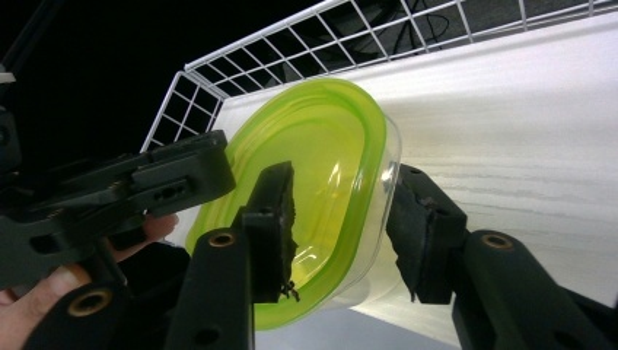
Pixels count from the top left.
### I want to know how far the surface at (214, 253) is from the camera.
About 7 cm

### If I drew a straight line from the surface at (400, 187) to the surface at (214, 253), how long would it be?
About 5 cm

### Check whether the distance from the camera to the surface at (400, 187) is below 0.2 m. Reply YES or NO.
YES

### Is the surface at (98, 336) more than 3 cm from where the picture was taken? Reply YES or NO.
YES

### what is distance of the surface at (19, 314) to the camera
About 15 cm

